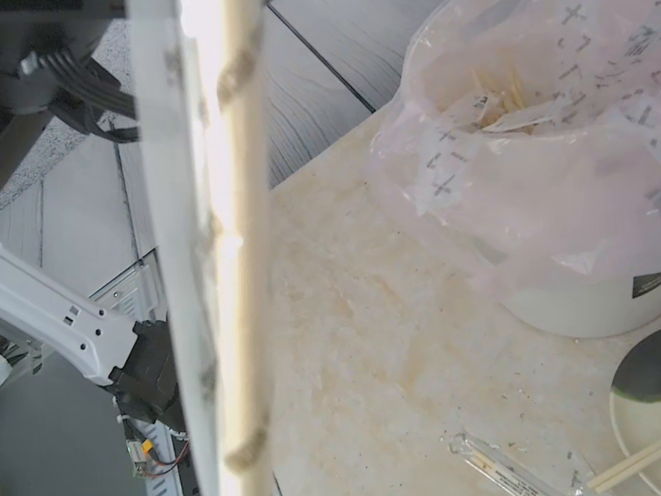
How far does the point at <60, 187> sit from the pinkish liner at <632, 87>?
Close to 647 mm.
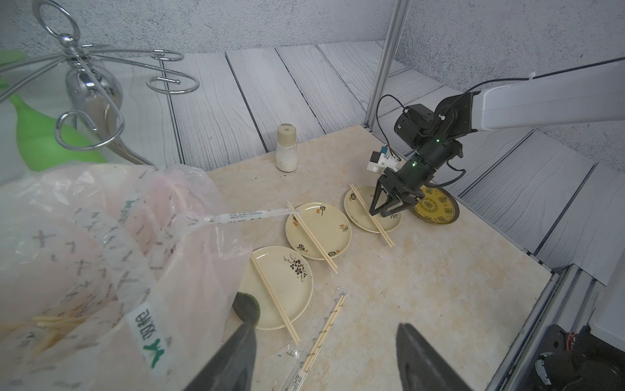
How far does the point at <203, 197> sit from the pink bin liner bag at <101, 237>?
Close to 85 mm.
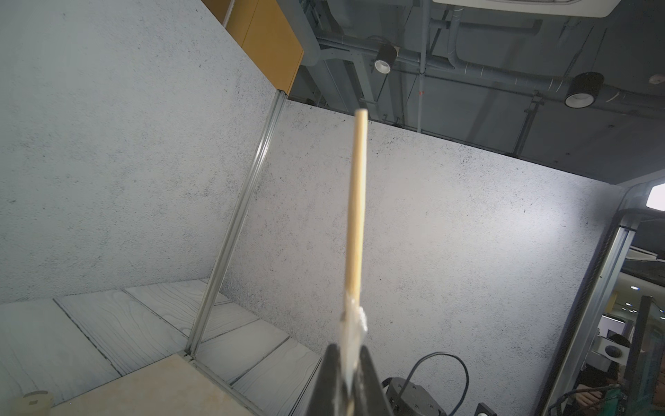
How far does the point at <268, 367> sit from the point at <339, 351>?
Close to 828 mm.
